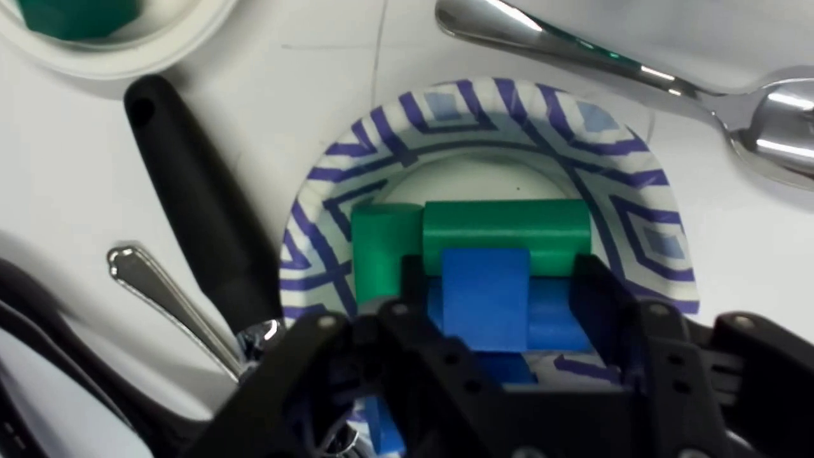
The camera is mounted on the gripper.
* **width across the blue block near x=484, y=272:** 1.1 in
